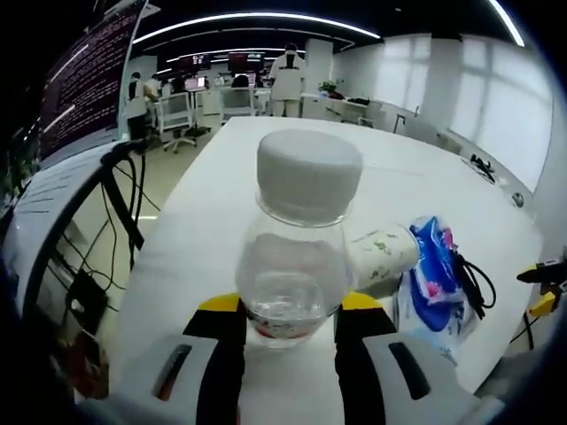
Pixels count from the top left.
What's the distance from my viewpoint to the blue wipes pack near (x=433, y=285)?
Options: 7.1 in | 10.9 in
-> 7.1 in
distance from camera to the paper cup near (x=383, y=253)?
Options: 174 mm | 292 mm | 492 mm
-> 174 mm
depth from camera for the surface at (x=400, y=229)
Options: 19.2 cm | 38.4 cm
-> 19.2 cm
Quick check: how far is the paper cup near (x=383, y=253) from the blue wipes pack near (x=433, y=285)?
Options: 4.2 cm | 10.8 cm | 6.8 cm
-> 10.8 cm
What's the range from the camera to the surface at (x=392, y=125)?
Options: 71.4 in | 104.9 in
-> 104.9 in
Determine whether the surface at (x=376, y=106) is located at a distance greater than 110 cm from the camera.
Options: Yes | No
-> Yes
